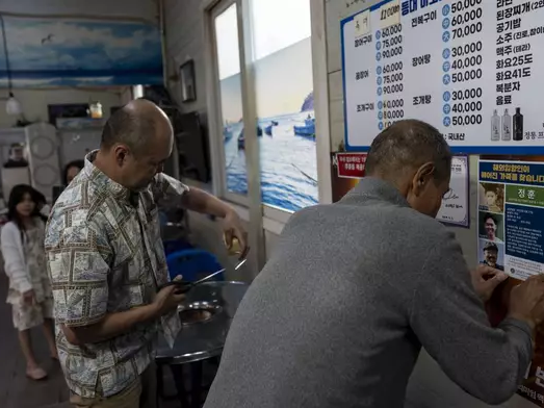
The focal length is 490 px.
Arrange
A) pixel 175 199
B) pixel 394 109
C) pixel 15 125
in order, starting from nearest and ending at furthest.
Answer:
1. pixel 394 109
2. pixel 175 199
3. pixel 15 125

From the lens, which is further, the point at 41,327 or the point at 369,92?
the point at 41,327

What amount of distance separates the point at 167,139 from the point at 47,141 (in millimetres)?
8100

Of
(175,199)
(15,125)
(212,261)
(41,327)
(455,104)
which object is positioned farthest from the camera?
(15,125)

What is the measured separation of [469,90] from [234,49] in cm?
242

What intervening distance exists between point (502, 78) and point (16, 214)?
3354mm

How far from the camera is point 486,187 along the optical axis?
126 cm

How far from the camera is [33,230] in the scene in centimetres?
358

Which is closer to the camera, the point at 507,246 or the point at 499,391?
the point at 499,391

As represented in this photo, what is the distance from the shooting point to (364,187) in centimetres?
106

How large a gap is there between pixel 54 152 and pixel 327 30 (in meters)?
7.94

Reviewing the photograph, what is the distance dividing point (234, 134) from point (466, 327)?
111 inches

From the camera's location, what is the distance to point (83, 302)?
1.37 meters

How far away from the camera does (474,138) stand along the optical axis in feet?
4.18

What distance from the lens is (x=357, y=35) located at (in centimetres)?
172

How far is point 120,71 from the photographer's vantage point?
525 cm

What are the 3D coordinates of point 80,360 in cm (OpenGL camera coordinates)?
(-58, -47, -150)

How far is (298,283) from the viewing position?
0.98m

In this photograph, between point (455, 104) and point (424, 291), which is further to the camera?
point (455, 104)

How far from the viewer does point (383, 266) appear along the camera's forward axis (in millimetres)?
895

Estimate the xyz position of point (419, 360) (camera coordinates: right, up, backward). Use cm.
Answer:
(49, -52, -161)

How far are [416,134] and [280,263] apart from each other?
0.41 metres

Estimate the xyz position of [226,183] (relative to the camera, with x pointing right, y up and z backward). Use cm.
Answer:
(-36, 16, -387)
